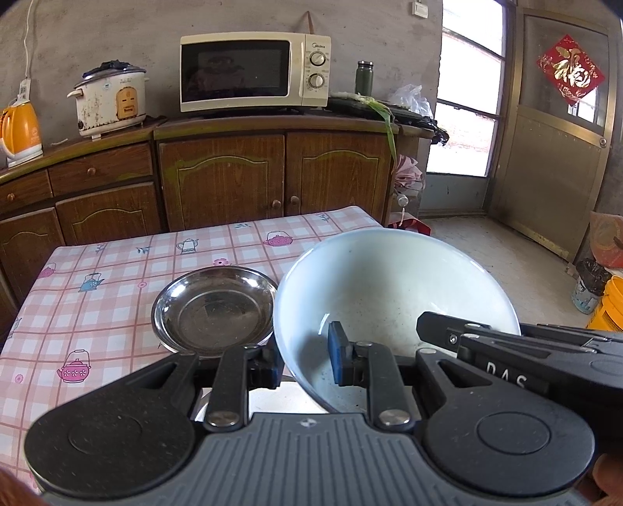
- If you measured straight from pixel <224, 173> to pixel <304, 446> with a ruler, what would you get? Give it in cm. A rough figure will do.
- 80cm
- If you measured straight from pixel <340, 280> to pixel <520, 358> with a ruler, what would you get? Give it in cm. A rough figure will do.
- 11cm
- If you measured straight from pixel <302, 340> to pixel <178, 160> with a ruler, what would you get? Give it in cm. A rough figure will do.
- 73cm
- Tell me how far into the scene pixel <302, 340> sits, measured from the camera. Give it in cm. A rough figure will do.
- 14cm
